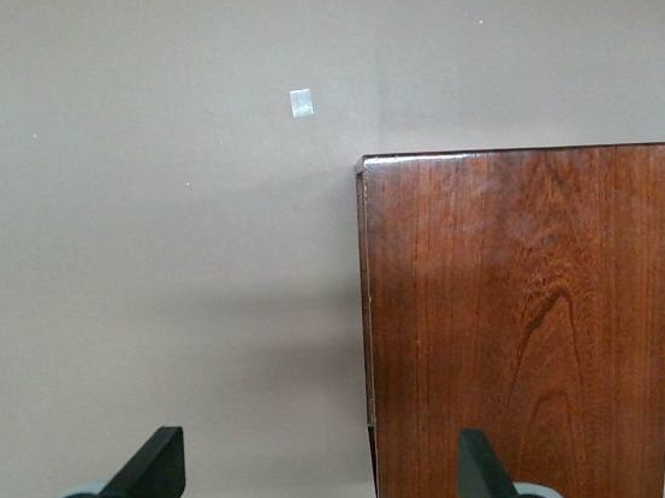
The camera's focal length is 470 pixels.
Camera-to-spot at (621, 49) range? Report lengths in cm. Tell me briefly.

The depth of the spot at (621, 49) is 54.2 cm.

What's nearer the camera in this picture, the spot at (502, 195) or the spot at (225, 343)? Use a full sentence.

Of the spot at (225, 343) and the spot at (502, 195), the one nearer the lens is the spot at (502, 195).

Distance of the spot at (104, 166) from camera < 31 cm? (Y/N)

N

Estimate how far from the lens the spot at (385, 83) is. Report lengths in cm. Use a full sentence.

The distance between the lens and the spot at (385, 83) is 54.9 cm.

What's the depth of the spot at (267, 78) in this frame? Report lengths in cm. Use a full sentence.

Seen from the camera, the spot at (267, 78) lies at a depth of 54.9 cm.

